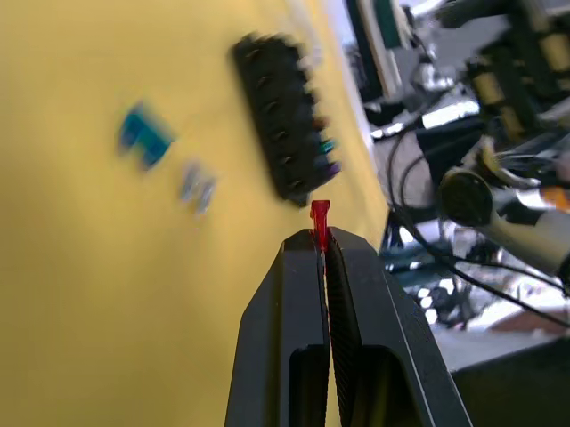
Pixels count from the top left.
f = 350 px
I want to know how far point (x=266, y=78) is from point (x=113, y=171). (in meters) No need to be exact. Tell me briefly.
About 0.12 m apart.
How far off is the red fuse at (x=320, y=217) from whoever took this picture, in meters? No need to be exact. Tell me briefly.
Estimated at 0.09 m.
Please identify which of point (x=97, y=307) and point (x=289, y=97) is nearest the camera. Tell me briefly.
Point (x=97, y=307) is nearer the lens.
Camera distance of point (x=266, y=78), in meters? No need to be exact. Tell me briefly.
The camera is 0.20 m from point (x=266, y=78).
